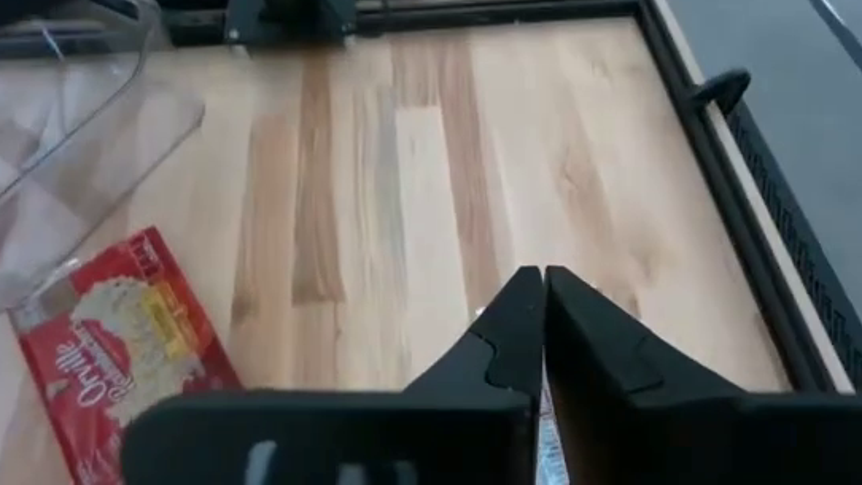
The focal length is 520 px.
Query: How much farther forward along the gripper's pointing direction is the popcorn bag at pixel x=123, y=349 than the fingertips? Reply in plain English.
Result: Projected onto the approach axis, the distance from the fingertips to the popcorn bag at pixel x=123, y=349 comes to 20.5 centimeters.
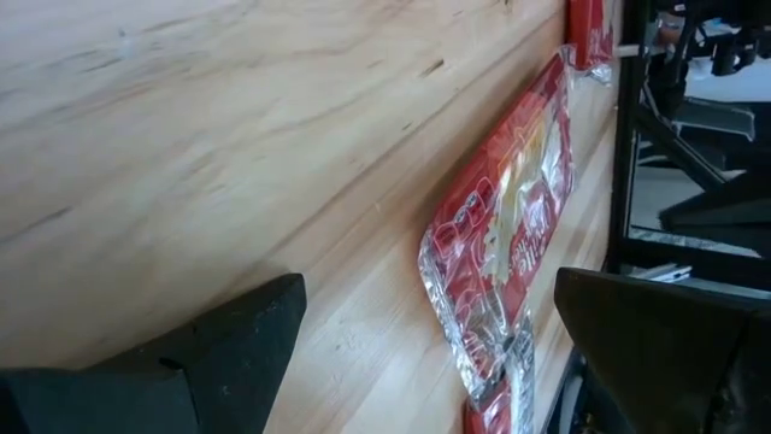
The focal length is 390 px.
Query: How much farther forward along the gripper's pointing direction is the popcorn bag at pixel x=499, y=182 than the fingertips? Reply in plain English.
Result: Projected onto the approach axis, the distance from the fingertips to the popcorn bag at pixel x=499, y=182 comes to 7.5 centimeters.
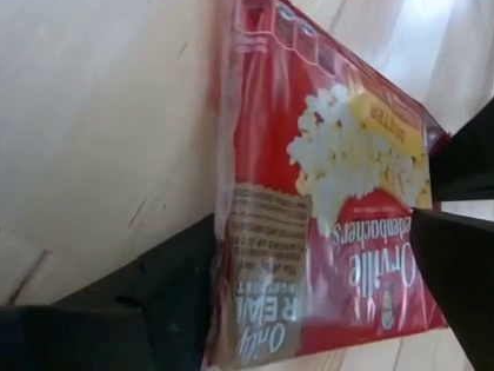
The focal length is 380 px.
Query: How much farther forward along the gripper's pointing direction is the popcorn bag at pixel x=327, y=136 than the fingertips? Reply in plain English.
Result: Projected onto the approach axis, the distance from the fingertips to the popcorn bag at pixel x=327, y=136 comes to 1.9 centimeters.
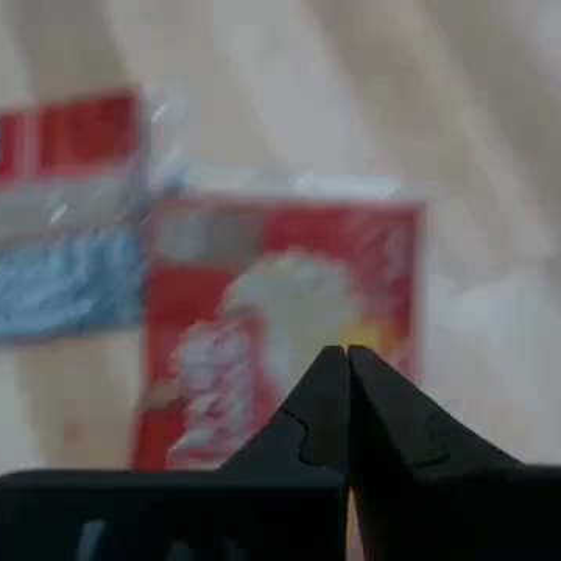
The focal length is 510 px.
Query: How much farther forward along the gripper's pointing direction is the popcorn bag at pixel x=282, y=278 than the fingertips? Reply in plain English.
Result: Projected onto the approach axis, the distance from the fingertips to the popcorn bag at pixel x=282, y=278 comes to 9.9 centimeters.
